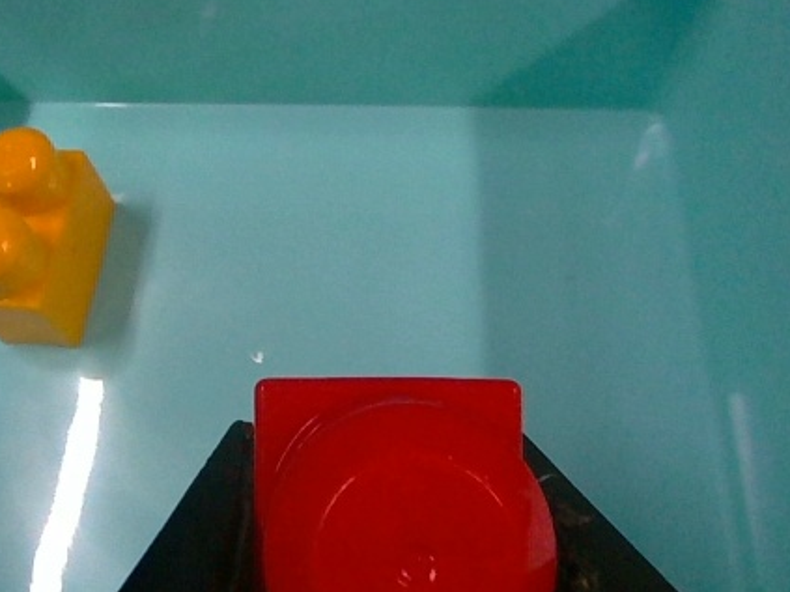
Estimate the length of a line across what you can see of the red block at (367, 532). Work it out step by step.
Actual size ≈ 2.9 cm
Edge pixels: (256, 532), (555, 532)
Size in the image = 555 − 256 = 299 px
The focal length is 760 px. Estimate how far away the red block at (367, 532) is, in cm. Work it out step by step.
Distance from the camera = focal length × actual size / size in the image = 760 × 2.9 / 299 = 7.4 cm
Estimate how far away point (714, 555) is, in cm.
22.0
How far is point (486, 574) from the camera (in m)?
0.069
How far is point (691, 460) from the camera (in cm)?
23.3
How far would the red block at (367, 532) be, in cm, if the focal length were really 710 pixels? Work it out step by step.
Distance from the camera = focal length × actual size / size in the image = 710 × 2.9 / 299 = 6.9 cm
